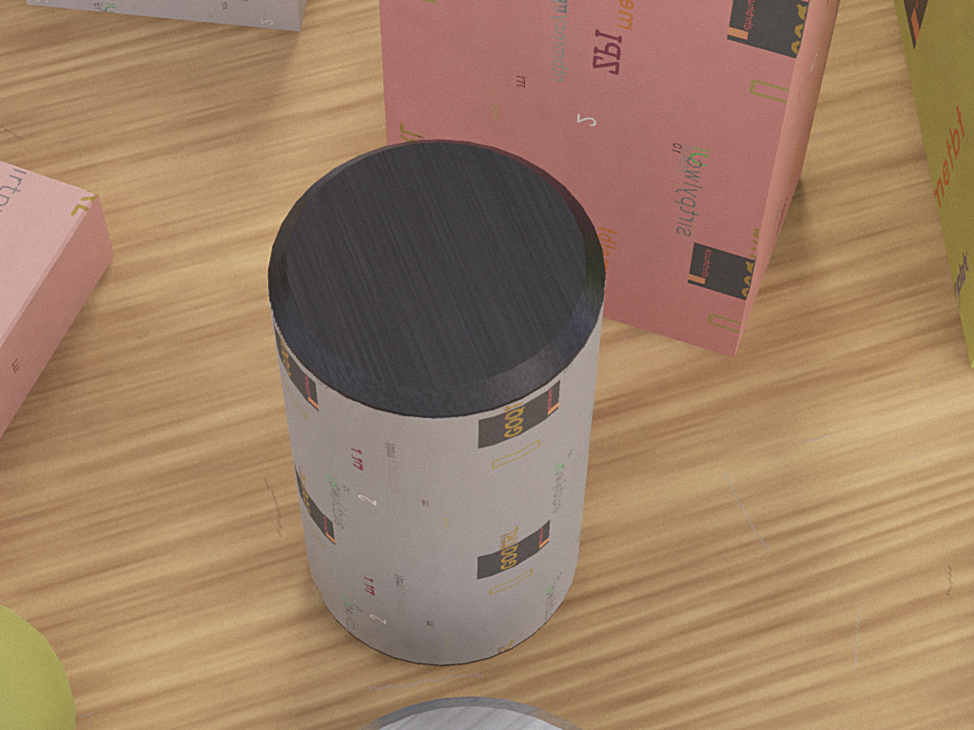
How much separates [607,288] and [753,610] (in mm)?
92

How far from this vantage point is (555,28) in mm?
441

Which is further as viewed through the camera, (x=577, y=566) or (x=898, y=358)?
(x=898, y=358)

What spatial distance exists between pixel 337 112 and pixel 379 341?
0.656 feet

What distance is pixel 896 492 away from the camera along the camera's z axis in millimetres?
499

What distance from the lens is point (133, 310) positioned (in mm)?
527

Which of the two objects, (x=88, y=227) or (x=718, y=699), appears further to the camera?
(x=88, y=227)

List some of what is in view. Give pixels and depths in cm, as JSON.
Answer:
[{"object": "can", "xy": [438, 393], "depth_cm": 37.2}]

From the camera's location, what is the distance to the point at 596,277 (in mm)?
388

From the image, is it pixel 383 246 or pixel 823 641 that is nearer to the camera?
pixel 383 246

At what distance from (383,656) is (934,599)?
5.26 inches

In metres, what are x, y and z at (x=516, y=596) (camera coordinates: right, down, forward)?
(0.007, 0.052, 0.448)

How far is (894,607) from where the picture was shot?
0.48 m

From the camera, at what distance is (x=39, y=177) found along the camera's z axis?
1.689 ft

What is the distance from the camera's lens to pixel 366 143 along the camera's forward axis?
0.56m

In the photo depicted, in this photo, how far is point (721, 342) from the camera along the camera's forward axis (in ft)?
1.69

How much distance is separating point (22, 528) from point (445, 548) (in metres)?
0.13

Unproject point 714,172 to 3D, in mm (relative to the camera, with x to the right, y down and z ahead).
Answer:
(53, -44, 461)
